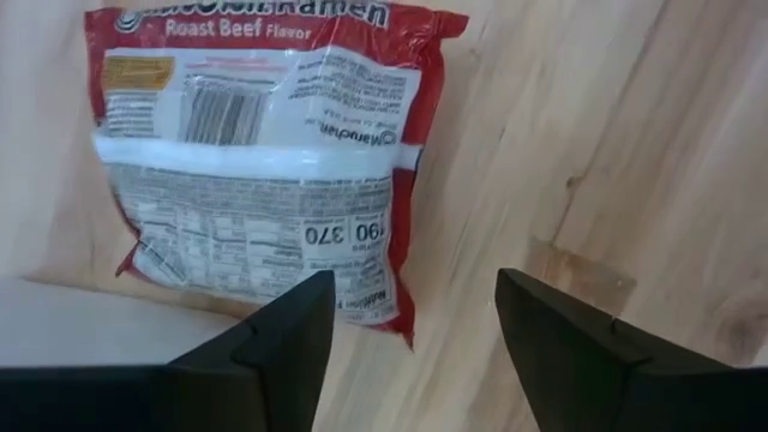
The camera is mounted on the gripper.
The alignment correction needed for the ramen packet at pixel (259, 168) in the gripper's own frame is 5.0 centimeters left and 2.9 centimeters up.
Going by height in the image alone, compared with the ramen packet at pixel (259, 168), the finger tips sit lower.
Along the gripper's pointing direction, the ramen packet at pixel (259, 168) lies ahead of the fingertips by 2.4 centimeters.
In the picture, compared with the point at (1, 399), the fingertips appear higher.
